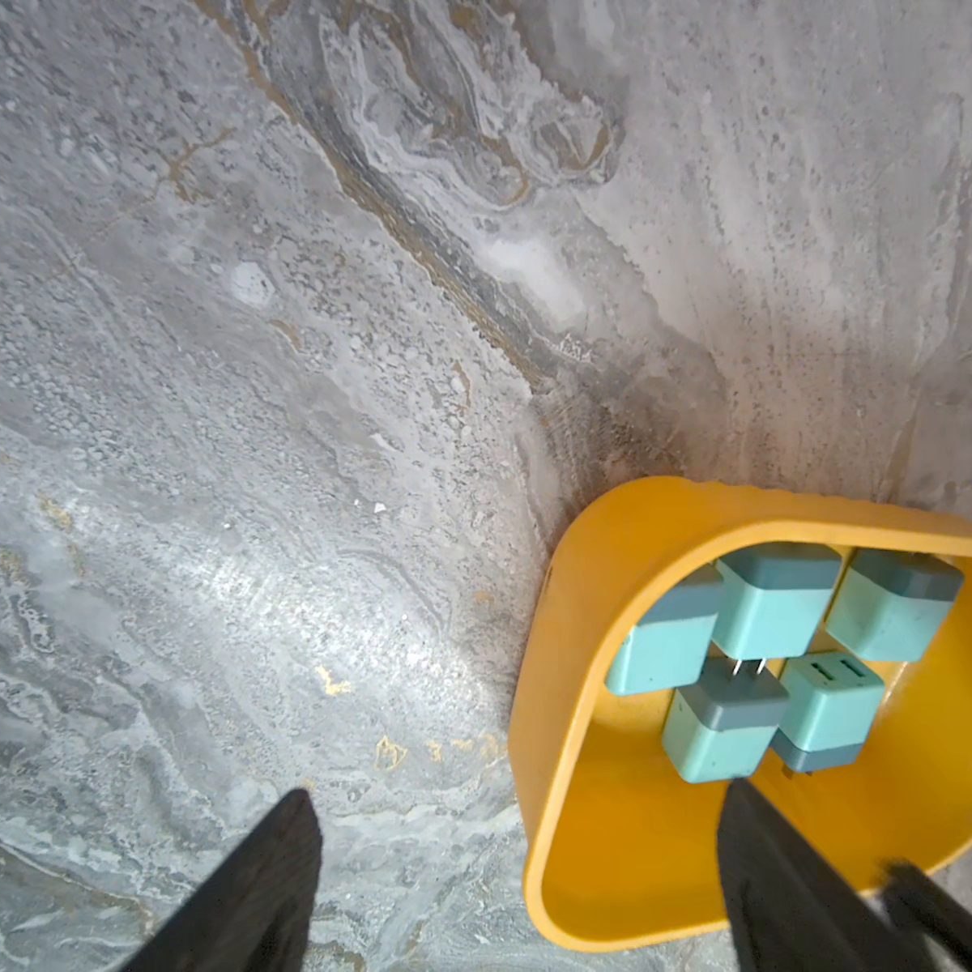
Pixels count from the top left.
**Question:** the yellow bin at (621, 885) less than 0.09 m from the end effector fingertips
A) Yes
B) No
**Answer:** B)

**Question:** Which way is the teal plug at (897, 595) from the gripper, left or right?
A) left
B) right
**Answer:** B)

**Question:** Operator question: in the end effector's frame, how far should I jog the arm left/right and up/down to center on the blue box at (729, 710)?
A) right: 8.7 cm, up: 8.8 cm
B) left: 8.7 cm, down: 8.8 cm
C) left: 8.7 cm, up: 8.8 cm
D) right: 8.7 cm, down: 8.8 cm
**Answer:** D)

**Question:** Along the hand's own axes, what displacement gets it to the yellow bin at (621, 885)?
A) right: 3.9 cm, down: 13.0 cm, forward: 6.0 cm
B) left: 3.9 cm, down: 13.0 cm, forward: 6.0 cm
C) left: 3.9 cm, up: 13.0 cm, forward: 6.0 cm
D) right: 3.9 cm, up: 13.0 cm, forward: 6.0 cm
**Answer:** A)

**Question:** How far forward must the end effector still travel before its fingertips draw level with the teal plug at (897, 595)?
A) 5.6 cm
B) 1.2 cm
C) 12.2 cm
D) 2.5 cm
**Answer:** C)

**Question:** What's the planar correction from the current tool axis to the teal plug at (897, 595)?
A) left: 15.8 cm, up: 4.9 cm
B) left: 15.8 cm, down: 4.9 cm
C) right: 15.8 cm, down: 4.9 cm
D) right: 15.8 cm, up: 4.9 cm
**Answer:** C)

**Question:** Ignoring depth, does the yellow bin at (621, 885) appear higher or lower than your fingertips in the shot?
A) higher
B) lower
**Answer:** B)

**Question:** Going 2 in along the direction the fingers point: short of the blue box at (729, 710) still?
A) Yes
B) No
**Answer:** A)

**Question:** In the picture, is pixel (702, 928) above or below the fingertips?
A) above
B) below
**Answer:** B)

